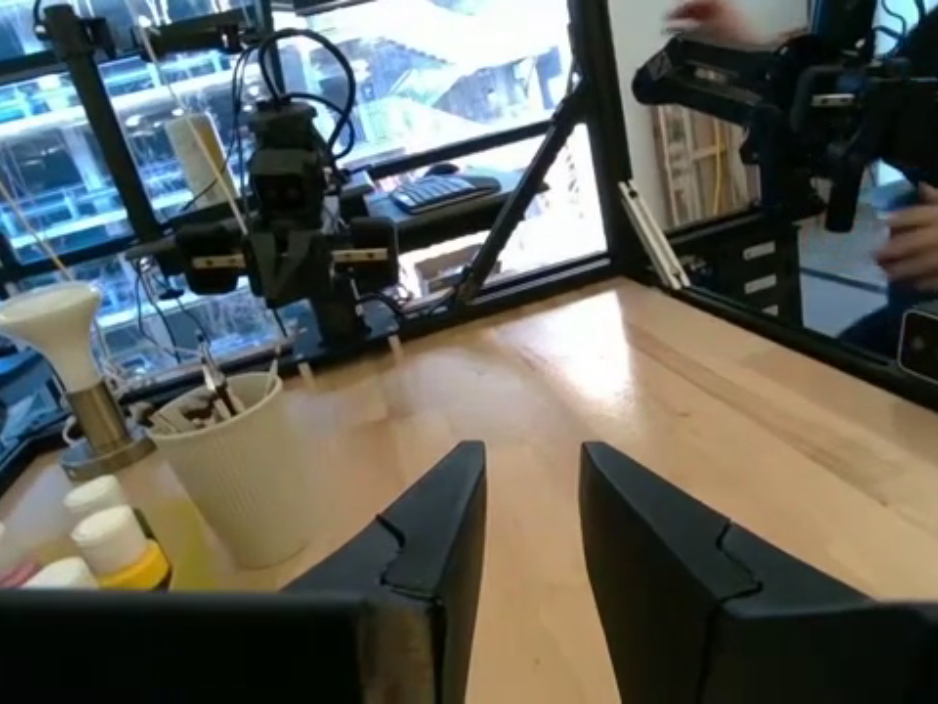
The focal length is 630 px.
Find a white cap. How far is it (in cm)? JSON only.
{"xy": [110, 540], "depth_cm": 29.2}
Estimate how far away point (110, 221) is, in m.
3.31
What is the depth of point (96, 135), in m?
1.10
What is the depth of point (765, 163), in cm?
82.9
